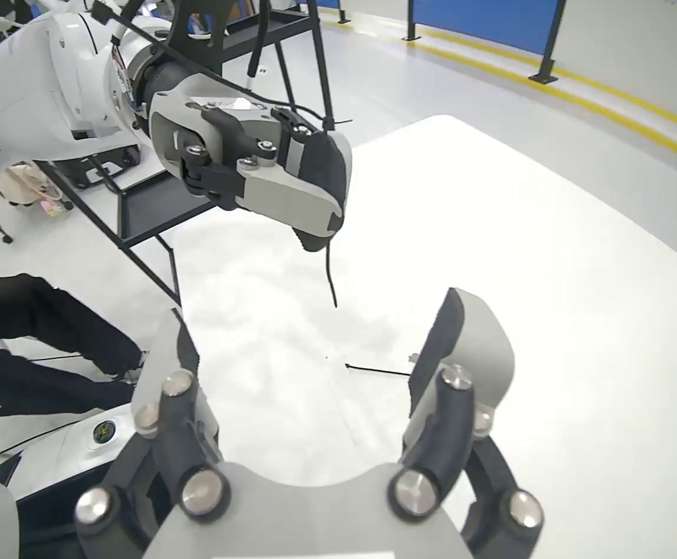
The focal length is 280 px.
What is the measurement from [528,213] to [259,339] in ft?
1.309

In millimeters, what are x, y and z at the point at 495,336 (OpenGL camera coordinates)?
(46, -17, -85)

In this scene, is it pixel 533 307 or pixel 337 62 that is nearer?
pixel 533 307

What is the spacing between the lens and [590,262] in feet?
1.119

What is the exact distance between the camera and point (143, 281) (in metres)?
1.127

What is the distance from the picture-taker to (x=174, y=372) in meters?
0.078

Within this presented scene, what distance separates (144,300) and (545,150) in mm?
1817

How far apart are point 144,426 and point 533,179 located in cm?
54.2

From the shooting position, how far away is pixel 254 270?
40.4 centimetres

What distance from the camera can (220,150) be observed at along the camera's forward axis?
5.46 inches

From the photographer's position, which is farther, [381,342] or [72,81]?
[381,342]

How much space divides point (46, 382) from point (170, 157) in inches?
28.31

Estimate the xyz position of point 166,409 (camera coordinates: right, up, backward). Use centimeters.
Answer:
(-4.4, -3.3, -6.9)

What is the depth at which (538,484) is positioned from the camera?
0.756 feet

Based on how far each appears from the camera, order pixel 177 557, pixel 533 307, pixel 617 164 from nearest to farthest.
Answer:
pixel 177 557 < pixel 533 307 < pixel 617 164

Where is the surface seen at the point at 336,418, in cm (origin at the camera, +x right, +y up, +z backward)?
(-0.3, -13.9, -28.2)

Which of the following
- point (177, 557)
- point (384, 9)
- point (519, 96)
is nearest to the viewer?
point (177, 557)

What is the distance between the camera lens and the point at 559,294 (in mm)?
325

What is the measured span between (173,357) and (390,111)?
1.849m

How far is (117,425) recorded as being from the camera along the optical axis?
49.7cm

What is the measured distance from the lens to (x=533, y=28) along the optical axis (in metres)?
1.377

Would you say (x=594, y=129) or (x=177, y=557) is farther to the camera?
(x=594, y=129)

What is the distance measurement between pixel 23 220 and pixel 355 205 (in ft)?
7.095
